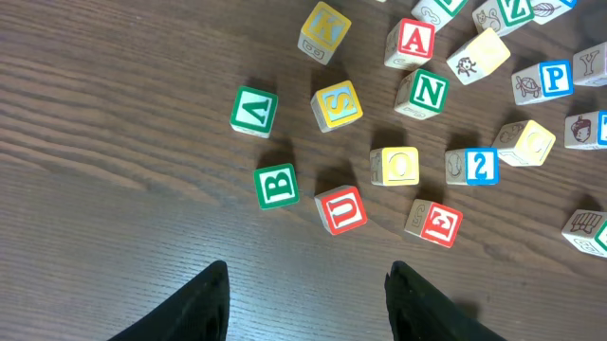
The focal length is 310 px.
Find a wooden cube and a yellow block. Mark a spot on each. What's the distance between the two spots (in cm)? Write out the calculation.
Wooden cube: pixel (325, 27), depth ~ 23.5 cm
Yellow block: pixel (489, 52), depth ~ 25.2 cm
Offset in the image plane ~ 13.7 cm
Depth offset = 25.2 - 23.5 = 1.7 cm
Distance = sqrt(offset in the image plane**2 + depth offset**2) = sqrt(13.7**2 + 1.7**2) = 13.8 cm
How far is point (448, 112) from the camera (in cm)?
27.9
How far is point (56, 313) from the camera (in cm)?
23.5
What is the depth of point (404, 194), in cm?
27.2
